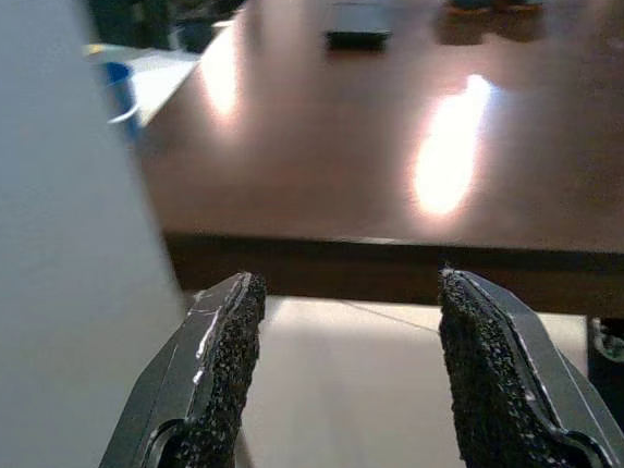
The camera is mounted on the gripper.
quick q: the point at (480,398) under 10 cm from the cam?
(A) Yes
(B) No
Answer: A
